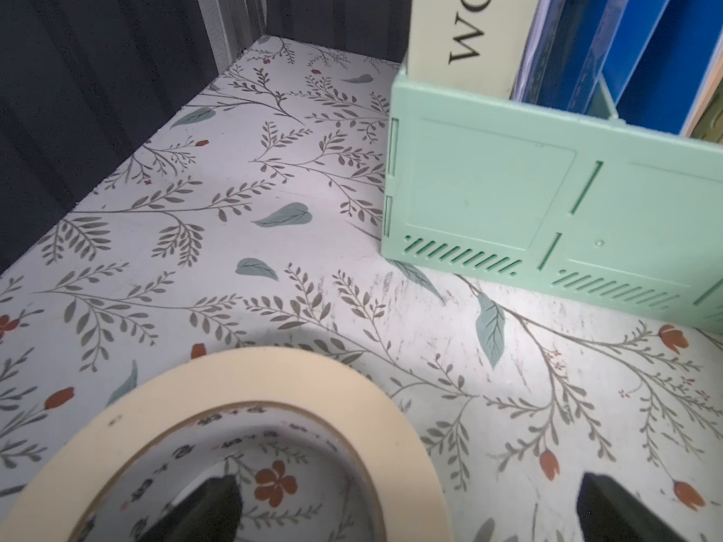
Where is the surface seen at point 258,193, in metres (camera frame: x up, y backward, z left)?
(0.043, -0.230, 0.060)

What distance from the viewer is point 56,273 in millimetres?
192

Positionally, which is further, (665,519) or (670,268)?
(670,268)

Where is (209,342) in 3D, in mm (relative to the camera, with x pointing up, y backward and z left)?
(-30, -170, 66)

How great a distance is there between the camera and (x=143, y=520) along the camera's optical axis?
121 mm

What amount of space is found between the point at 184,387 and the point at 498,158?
0.136 m

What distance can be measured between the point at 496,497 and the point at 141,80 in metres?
0.369

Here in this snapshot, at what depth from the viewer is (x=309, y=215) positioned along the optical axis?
219 millimetres

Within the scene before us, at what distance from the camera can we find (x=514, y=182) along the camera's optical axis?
0.477 feet

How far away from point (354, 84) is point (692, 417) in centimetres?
31.1

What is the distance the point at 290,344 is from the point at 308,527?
0.227 feet

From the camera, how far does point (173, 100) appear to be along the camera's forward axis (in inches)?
13.83

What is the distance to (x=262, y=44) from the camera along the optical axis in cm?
35.2

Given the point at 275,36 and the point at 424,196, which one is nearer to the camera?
the point at 424,196

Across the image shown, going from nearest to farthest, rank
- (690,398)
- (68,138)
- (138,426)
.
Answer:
(138,426), (690,398), (68,138)

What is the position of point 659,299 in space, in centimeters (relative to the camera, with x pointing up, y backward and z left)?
(-1.3, -16.4, -15.1)

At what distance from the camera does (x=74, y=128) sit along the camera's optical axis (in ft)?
0.895

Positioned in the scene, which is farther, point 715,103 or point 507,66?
point 715,103

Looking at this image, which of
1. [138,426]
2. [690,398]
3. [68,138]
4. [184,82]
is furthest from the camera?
[184,82]

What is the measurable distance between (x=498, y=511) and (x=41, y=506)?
5.43 inches

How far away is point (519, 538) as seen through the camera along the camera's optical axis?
0.395 ft

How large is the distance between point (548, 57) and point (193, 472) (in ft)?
0.648

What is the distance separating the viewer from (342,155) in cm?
25.6
